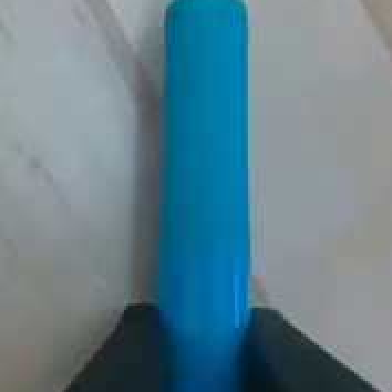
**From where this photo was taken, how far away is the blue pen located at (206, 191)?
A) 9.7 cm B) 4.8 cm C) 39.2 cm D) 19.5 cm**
A

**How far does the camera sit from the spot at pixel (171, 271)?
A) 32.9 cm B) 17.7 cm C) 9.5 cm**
C

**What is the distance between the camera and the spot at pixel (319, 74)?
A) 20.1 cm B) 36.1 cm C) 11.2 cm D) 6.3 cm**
C

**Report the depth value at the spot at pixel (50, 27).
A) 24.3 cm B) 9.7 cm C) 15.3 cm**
B

